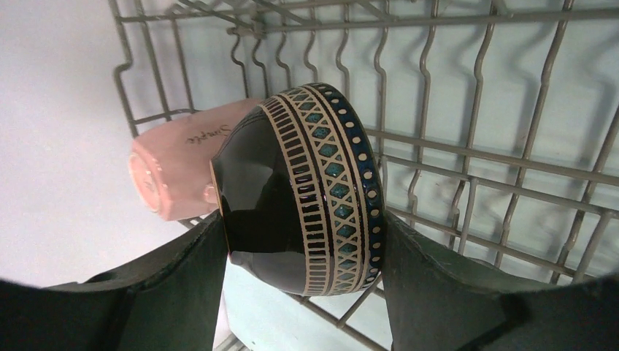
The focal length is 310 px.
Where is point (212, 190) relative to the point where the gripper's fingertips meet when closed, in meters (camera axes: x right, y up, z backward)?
(-0.067, 0.008, -0.069)

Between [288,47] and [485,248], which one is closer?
[485,248]

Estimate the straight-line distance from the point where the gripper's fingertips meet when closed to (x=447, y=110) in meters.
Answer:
0.107

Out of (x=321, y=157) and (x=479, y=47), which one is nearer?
(x=321, y=157)

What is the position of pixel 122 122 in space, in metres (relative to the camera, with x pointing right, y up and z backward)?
(-0.200, 0.057, -0.329)

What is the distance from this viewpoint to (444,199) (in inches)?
8.19

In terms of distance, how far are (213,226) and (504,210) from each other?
0.545ft

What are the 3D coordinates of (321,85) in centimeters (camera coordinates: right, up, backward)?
(0.4, 4.1, -14.0)

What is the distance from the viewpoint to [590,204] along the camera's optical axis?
0.156 meters

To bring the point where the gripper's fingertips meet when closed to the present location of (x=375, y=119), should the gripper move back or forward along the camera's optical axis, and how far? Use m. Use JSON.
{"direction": "forward", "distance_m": 0.070}

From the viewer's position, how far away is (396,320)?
110 mm

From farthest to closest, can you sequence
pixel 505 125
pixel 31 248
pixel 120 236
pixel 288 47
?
pixel 120 236, pixel 31 248, pixel 288 47, pixel 505 125

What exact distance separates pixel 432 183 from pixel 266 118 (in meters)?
0.132

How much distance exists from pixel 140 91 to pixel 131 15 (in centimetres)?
7.2

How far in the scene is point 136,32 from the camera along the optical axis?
308mm

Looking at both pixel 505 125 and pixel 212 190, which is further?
pixel 212 190

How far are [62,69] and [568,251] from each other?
400mm

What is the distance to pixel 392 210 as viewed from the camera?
0.781 feet

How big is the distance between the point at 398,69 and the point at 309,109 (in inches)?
3.84

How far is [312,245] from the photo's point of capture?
0.118m

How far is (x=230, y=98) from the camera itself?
31.6 cm

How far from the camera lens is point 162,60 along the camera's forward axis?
329 mm

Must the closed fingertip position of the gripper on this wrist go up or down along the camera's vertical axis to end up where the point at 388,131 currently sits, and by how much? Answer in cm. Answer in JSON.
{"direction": "up", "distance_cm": 4.9}

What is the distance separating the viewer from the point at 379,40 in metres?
0.195

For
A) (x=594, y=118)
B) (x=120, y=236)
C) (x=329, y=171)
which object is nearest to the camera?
(x=329, y=171)

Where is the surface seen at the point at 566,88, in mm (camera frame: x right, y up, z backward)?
(120, 41, -146)

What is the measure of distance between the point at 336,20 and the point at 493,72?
10.3 cm
